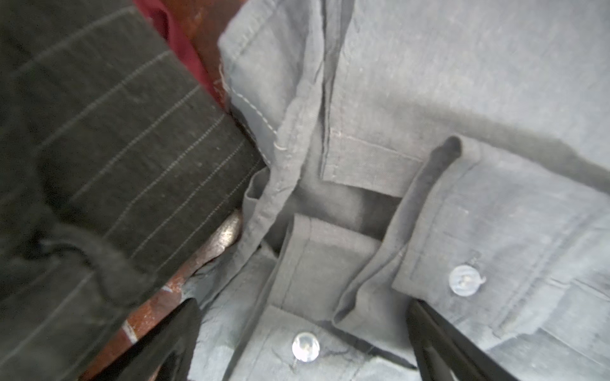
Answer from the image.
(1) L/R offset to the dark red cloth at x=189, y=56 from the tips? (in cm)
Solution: left 4.8
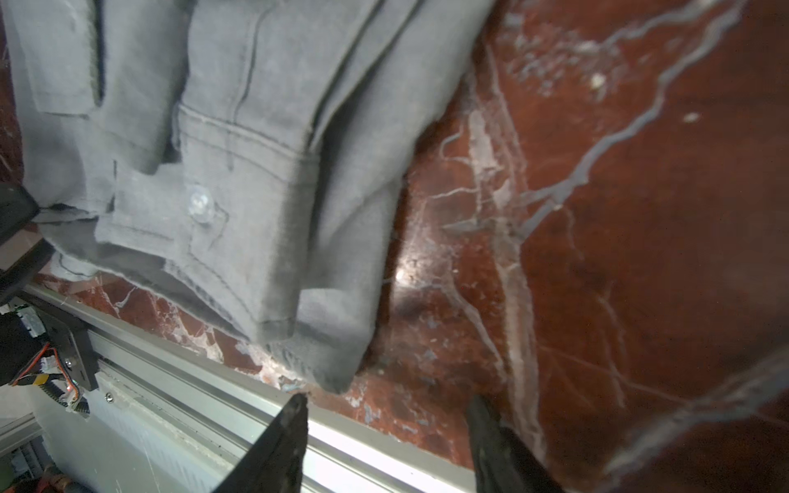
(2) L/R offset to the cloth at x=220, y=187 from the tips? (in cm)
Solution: left 4.7
